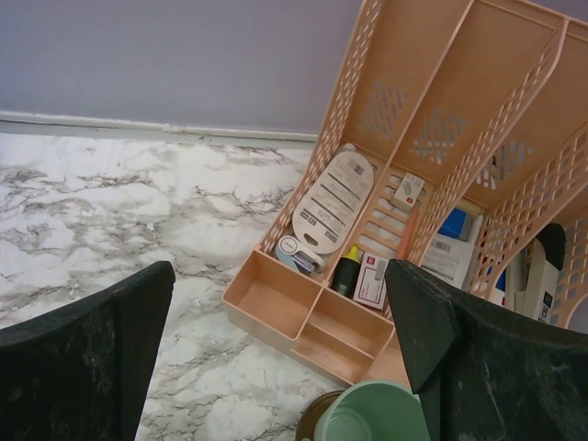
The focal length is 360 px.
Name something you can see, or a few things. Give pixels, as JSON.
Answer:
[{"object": "peach organizer", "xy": [432, 83]}]

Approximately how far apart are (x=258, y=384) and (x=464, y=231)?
333 mm

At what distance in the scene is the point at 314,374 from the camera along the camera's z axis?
0.406m

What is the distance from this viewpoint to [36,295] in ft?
1.364

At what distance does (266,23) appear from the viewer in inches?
16.86

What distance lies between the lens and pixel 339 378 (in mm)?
367

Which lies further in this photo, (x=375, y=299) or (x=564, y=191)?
(x=375, y=299)

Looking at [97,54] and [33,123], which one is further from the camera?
[33,123]

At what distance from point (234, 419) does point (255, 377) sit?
0.152 ft

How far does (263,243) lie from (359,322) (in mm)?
133

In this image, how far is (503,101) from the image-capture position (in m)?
0.378

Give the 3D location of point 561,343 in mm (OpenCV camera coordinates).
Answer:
(45, 21, 61)

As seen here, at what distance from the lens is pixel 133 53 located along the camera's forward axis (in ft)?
1.511

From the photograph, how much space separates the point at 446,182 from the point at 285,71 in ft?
0.862

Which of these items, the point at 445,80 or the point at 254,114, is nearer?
the point at 445,80

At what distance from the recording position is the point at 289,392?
0.395 metres

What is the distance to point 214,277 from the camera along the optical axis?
44.8 centimetres

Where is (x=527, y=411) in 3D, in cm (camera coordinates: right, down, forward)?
(4.2, 3.4, 6.4)
